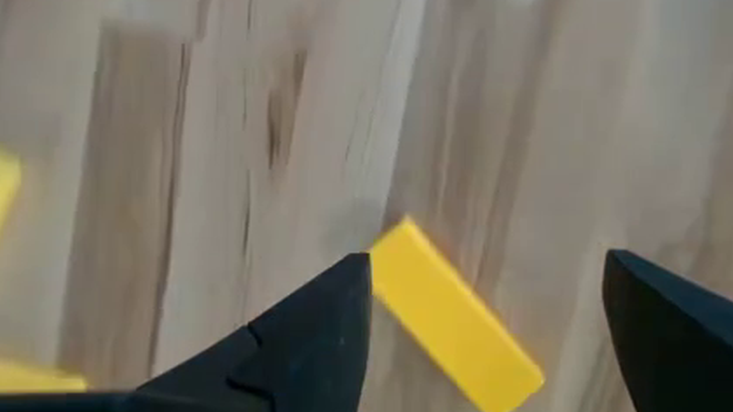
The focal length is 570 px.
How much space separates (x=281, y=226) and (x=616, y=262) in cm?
17.2

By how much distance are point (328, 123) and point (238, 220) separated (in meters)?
0.058

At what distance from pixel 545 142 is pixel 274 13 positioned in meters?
0.124

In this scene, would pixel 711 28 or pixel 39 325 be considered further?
pixel 39 325

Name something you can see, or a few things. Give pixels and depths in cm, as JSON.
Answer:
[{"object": "yellow bar", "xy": [456, 320], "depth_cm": 23.3}]

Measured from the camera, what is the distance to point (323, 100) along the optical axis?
238mm

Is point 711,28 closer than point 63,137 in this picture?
Yes

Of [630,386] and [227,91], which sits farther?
[227,91]

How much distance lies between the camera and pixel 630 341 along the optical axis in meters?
0.089

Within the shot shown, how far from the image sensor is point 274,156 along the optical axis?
0.245 meters

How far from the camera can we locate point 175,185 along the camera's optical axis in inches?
9.96

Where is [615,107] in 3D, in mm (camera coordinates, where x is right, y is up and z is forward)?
(103, 41, 222)

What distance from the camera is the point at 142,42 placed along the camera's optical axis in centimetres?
24.6

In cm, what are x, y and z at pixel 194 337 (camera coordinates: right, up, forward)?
(-7.4, -5.7, 26.2)

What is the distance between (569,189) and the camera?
22.9 cm

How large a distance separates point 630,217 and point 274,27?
0.169 metres

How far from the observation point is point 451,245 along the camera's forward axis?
0.240 m

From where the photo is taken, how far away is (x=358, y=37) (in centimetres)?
23.3
